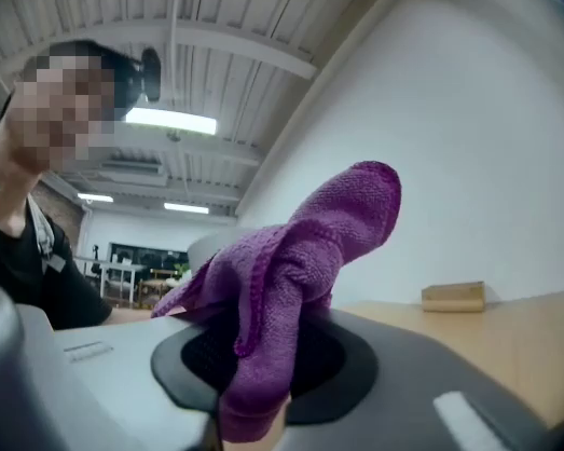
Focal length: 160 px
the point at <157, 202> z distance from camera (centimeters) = 387.0
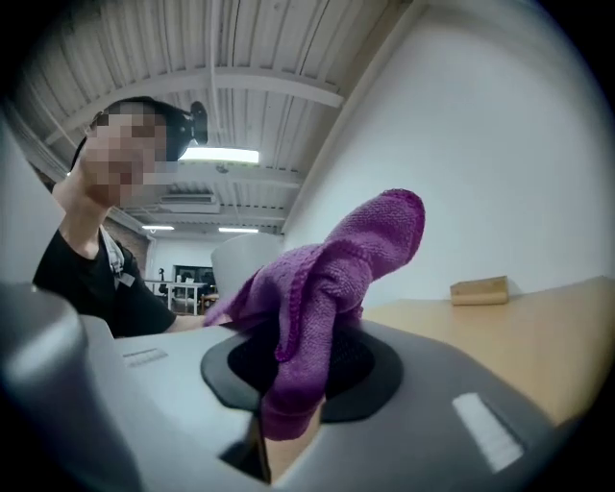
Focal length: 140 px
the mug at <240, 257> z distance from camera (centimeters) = 13.3
